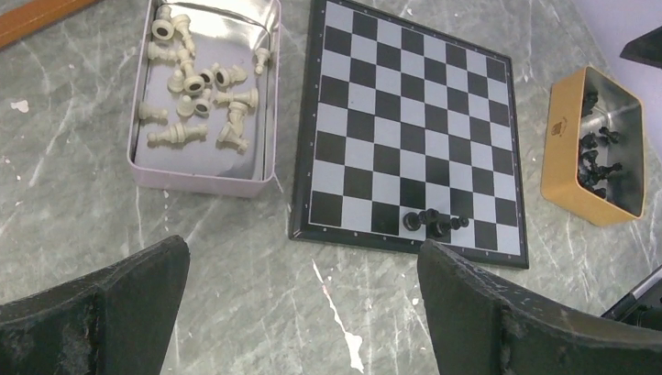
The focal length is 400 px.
How far away does point 5,150 sit from the point where this was shot? Tell me briefly. Answer: Looks like 30.4 cm.
Tell me the distance from the camera to point 656,237. Tell me briefly. Answer: Roughly 58.2 cm from the viewpoint.
How far is point 428,191 from point 224,255? Tell me briefly. Answer: Roughly 22.2 cm in a straight line.
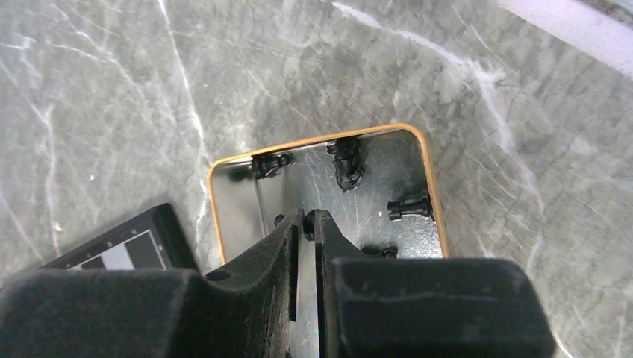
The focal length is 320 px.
How far away does point 80,194 sit from the point where this was shot? Tell me briefly. Answer: Looks like 29.4 cm.
Tell me the distance from the camera to point 142,261. Tell me briefly. Answer: Roughly 25.2 cm from the viewpoint.
How far is point 609,171 from point 142,261? Tell me briefly. Answer: Roughly 30.4 cm in a straight line.
